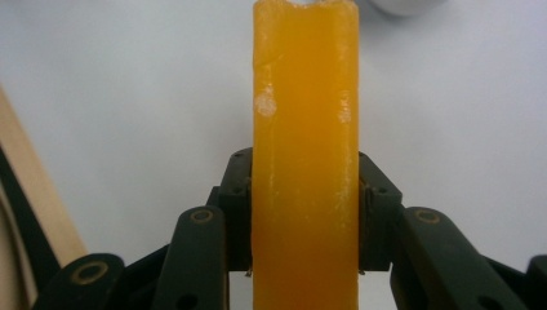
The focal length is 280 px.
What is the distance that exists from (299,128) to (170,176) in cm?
14.9

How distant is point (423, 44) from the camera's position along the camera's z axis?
213 millimetres

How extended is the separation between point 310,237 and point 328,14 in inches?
2.48

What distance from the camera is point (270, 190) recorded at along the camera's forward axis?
0.08 metres

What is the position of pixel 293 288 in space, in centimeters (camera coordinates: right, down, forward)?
(0.6, 3.8, 7.9)

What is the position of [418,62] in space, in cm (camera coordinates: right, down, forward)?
(11.0, -6.9, 21.1)

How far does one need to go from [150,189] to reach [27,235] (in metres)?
0.09

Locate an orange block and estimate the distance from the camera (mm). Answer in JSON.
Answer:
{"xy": [306, 160], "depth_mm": 79}

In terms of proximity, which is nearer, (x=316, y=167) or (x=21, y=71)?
(x=316, y=167)

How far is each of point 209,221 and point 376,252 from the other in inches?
1.84

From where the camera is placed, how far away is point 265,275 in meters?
0.08

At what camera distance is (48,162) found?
203mm

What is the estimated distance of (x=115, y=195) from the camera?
200 mm

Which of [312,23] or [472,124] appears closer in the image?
[312,23]

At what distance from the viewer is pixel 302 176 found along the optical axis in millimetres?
78

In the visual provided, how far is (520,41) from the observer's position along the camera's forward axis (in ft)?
0.70

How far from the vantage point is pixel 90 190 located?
200 millimetres
